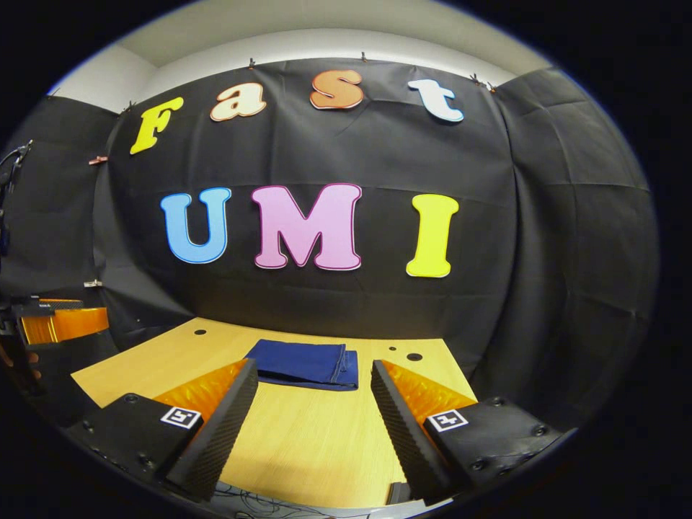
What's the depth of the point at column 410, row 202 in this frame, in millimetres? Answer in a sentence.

Along the camera's viewing axis, the point at column 410, row 202 is 723 mm out.

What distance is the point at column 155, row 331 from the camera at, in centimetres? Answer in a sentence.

The point at column 155, row 331 is at a depth of 81.0 cm.

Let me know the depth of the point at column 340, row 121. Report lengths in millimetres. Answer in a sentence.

The distance between the lens and the point at column 340, row 121 is 677 mm.

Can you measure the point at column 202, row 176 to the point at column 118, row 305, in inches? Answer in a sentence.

The distance from the point at column 202, row 176 to the point at column 118, row 305 is 34.5 in.

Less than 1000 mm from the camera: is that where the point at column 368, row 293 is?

Yes

